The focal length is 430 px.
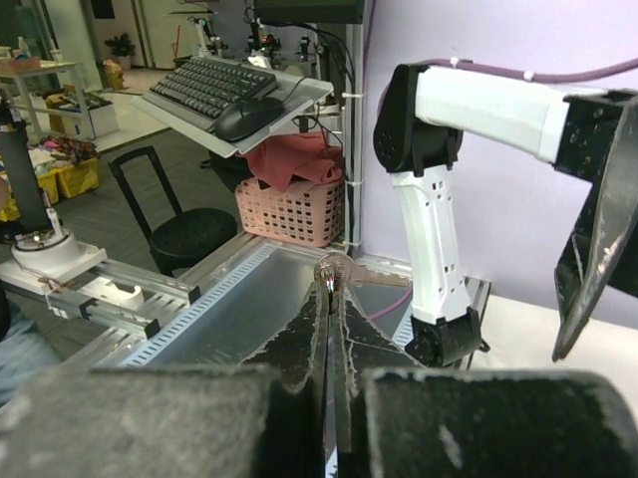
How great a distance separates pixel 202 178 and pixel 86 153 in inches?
34.11

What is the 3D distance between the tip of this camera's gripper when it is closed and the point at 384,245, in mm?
803

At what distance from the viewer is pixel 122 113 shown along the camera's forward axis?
4.538 m

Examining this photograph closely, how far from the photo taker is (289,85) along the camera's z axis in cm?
65.8

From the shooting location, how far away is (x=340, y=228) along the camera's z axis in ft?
3.277

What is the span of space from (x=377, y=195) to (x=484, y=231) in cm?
22.4

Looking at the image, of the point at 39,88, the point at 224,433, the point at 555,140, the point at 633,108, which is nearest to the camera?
the point at 224,433

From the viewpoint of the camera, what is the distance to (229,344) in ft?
2.391

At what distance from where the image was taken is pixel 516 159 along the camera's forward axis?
72.8 cm

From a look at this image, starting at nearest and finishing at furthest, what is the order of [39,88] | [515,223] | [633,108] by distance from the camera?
[633,108] < [515,223] < [39,88]

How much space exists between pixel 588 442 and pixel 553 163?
1.152 feet

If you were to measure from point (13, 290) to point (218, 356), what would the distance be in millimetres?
473

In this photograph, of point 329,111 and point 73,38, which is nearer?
point 329,111

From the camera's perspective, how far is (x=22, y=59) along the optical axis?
3832mm

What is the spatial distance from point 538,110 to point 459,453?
364mm

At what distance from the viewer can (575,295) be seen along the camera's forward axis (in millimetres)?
193

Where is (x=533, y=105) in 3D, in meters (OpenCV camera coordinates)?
(0.172, -0.107, 0.336)

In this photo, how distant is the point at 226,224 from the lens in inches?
58.90

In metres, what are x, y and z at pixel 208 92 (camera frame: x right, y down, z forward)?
(-0.183, -0.245, 0.726)

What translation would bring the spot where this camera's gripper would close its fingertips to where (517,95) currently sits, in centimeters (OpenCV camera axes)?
(16.1, -13.7, 20.2)

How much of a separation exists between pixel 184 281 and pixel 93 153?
9.403 feet

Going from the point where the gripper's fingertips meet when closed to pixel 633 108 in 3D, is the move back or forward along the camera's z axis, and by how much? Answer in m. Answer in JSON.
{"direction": "forward", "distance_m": 0.039}

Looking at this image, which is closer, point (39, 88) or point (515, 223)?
point (515, 223)

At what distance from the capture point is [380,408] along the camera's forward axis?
33mm

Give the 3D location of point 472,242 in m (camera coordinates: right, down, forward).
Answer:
(0.306, 0.007, 0.847)

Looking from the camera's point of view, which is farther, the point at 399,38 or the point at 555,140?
the point at 399,38

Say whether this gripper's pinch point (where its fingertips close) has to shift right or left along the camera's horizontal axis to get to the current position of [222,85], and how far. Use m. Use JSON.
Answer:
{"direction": "left", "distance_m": 0.165}
